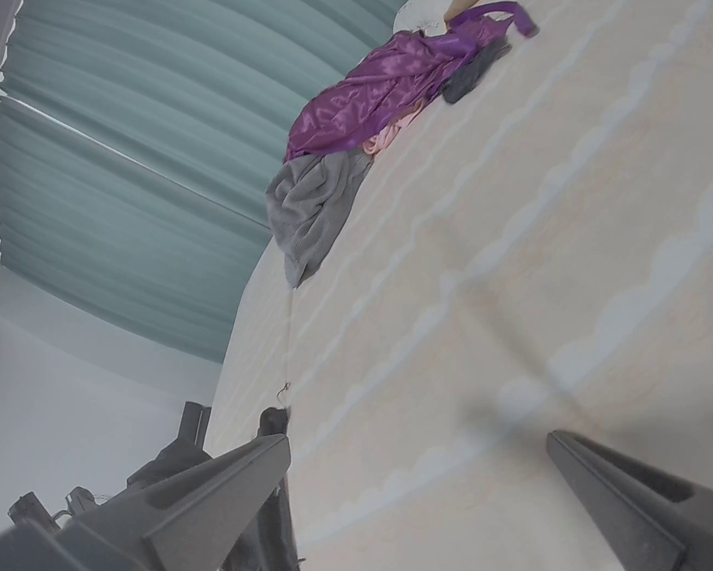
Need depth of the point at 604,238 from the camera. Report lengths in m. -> 0.088
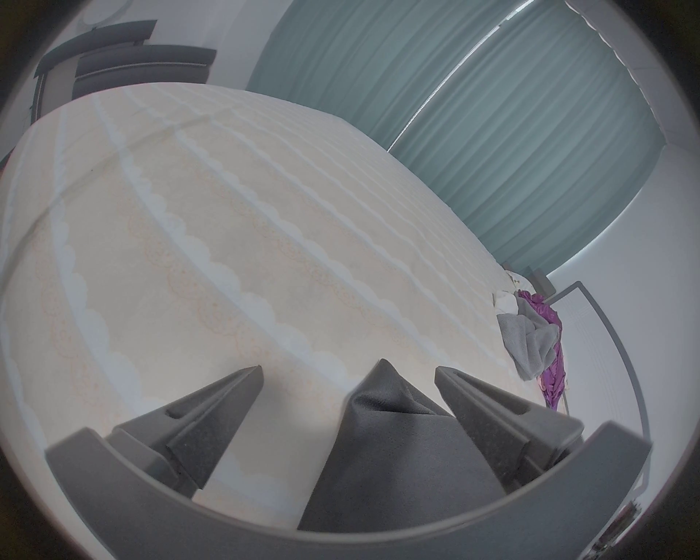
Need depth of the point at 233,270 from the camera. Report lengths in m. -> 0.110
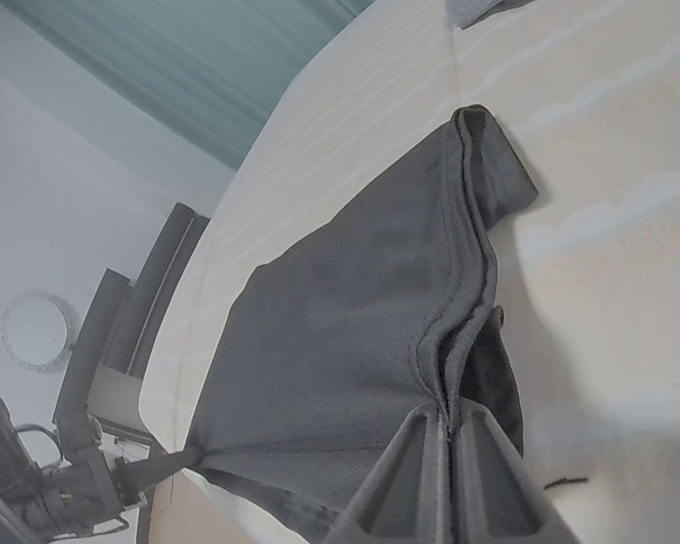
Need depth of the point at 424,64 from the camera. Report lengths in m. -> 0.313
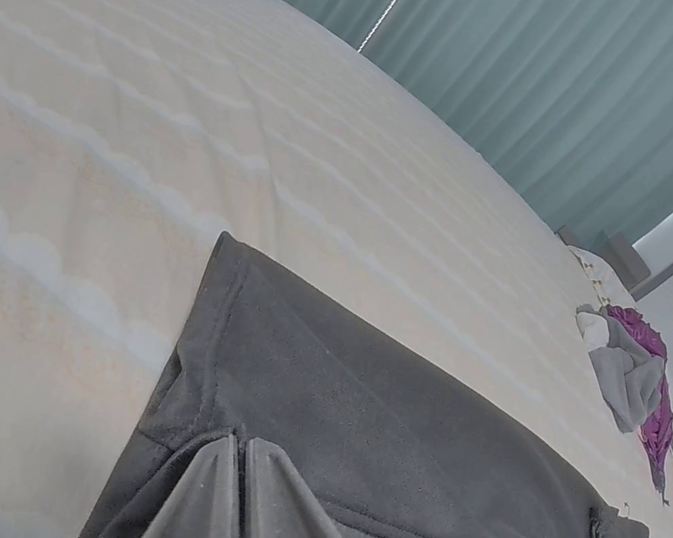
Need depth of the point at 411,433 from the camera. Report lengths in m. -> 0.180
